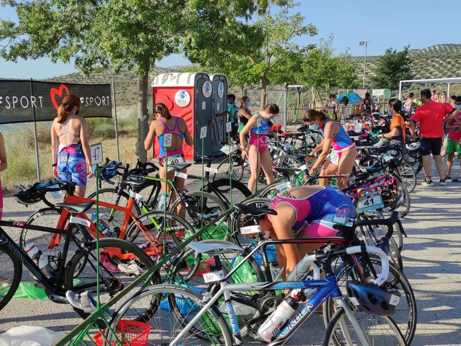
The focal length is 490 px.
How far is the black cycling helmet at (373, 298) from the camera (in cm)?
262.1
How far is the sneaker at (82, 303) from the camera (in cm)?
303.9
